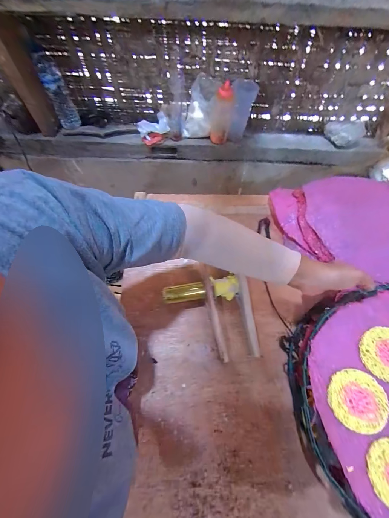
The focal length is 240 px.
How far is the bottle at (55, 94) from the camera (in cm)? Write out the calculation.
Endpoints: (39, 52), (75, 129)
Actual span: about 26.8 cm
Span in the image = sqrt((75 - 39)^2 + (129 - 52)^2) = 85 px
Depth = focal length * actual span / span in the image = 240 * 26.8 / 85 = 75.7 cm
